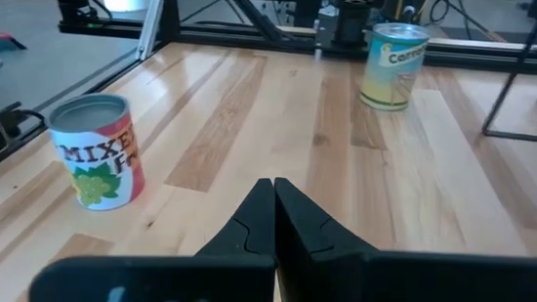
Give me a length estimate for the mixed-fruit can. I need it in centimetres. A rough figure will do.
Approximately 10 centimetres

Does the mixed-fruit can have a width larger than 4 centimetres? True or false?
True

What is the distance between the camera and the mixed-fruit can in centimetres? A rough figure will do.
Approximately 24 centimetres

